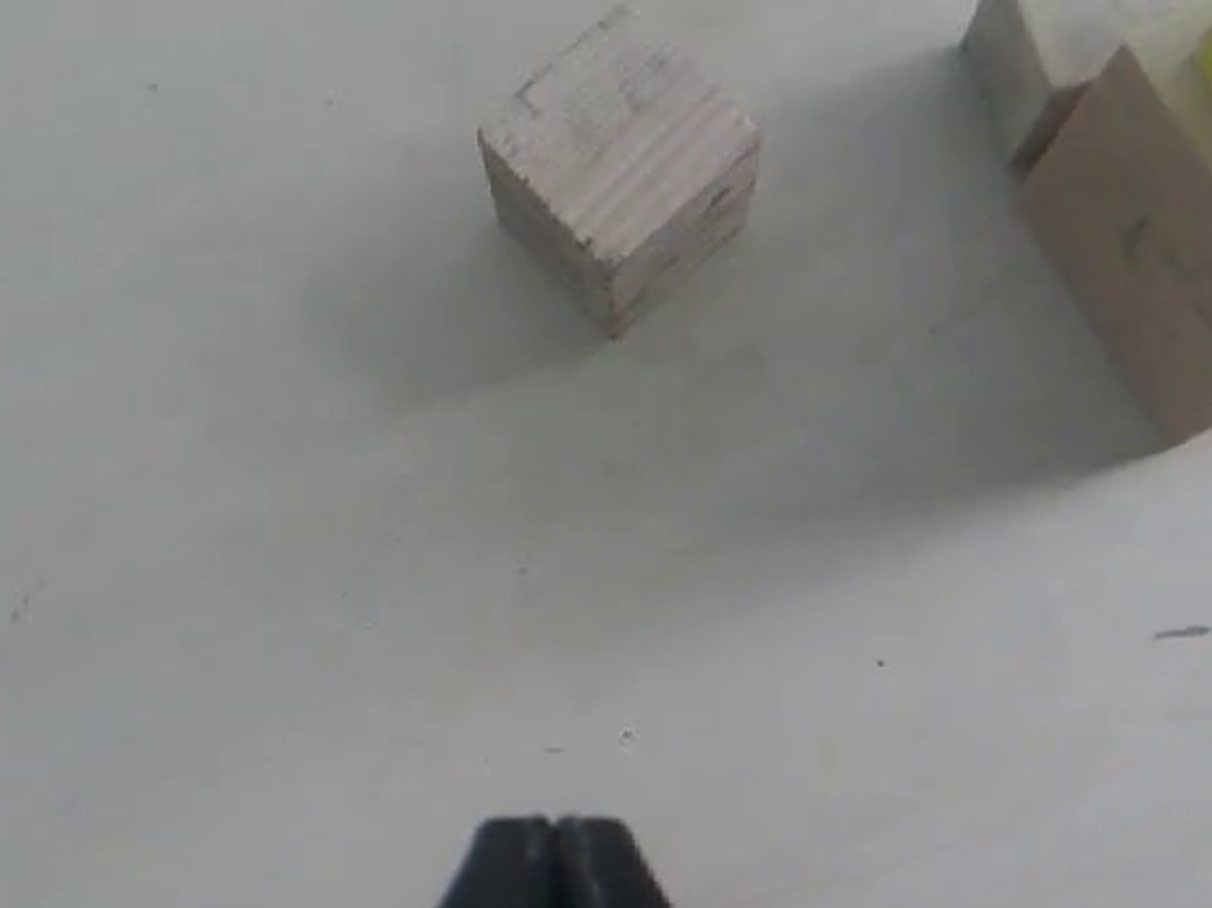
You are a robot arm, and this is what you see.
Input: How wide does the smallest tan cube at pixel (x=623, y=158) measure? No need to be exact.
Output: 61 millimeters
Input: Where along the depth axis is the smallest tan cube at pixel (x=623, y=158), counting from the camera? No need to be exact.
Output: 310 millimeters
